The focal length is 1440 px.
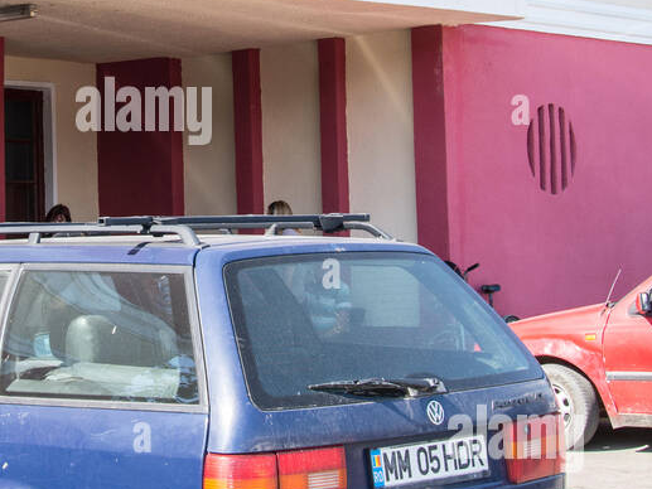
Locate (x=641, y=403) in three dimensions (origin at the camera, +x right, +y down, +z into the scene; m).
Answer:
(2.16, 1.09, 10.38)

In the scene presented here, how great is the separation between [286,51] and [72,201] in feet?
9.55

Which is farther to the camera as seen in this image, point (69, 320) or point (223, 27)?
point (223, 27)

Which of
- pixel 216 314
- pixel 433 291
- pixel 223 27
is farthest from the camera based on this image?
pixel 223 27

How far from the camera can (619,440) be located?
1150 centimetres

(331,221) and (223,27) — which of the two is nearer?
(331,221)

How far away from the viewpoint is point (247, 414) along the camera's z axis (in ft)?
14.2

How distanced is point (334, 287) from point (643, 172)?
12.2 metres

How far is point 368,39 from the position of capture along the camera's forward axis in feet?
48.6

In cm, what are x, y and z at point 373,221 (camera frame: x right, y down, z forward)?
(47, -24, 1460)

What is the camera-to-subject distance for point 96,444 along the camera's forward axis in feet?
14.8

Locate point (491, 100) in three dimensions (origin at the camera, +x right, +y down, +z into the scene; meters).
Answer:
(1.64, -1.45, 14.65)

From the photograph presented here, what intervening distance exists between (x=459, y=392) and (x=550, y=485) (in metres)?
0.56

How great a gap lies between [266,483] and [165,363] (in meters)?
0.54

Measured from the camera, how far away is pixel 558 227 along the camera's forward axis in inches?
603

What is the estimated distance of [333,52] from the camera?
14.8 metres

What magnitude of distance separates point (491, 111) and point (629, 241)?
2.70 metres

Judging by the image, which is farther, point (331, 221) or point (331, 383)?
point (331, 221)

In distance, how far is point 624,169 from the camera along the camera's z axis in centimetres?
1637

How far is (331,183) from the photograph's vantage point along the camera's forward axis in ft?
49.3

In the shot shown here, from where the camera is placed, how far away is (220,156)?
1601 centimetres

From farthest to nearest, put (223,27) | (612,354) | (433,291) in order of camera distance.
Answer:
(223,27)
(612,354)
(433,291)

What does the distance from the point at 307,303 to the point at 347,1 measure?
781 centimetres
